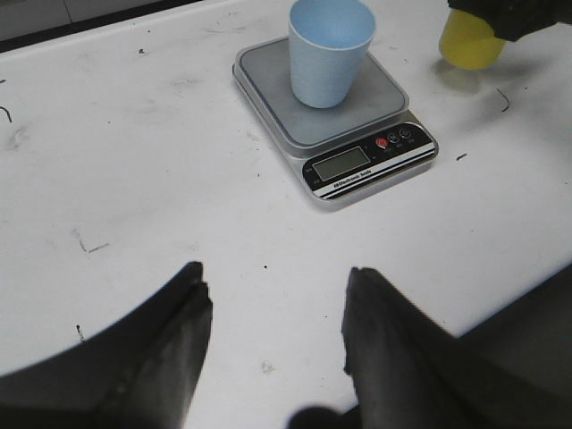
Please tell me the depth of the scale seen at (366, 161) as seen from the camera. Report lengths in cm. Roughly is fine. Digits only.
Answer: 42
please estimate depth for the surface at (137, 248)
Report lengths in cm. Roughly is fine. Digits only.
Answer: 38
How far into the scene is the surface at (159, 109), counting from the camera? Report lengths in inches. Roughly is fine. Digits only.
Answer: 18
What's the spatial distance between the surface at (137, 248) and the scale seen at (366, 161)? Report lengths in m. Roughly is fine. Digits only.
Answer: 0.22
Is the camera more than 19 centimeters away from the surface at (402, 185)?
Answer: Yep.
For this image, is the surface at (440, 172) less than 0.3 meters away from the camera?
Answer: Nope.
